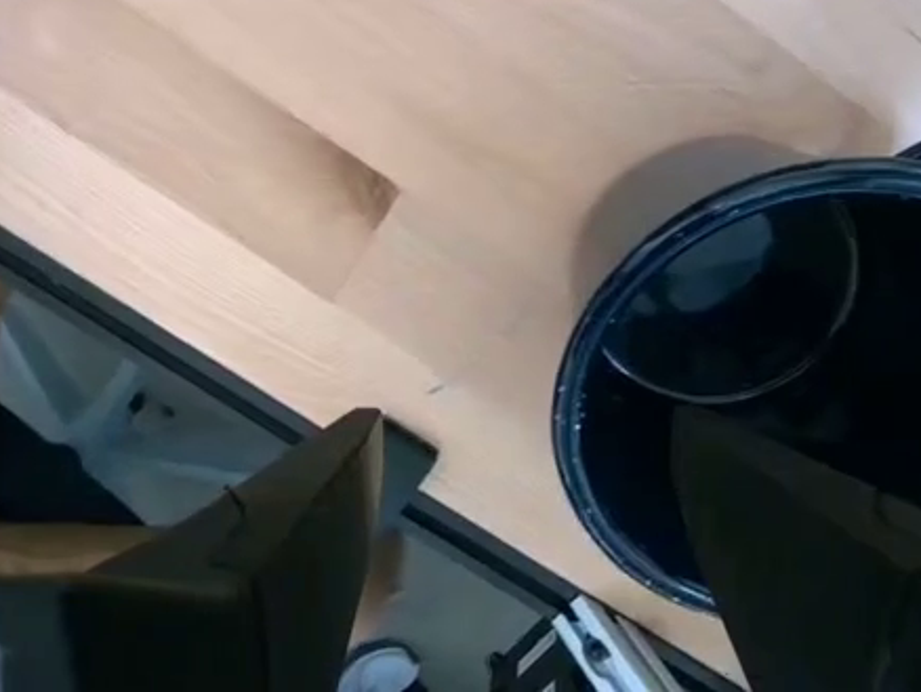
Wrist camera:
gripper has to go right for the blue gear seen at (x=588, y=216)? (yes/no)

I can't answer that: there isn't a blue gear in the photo.

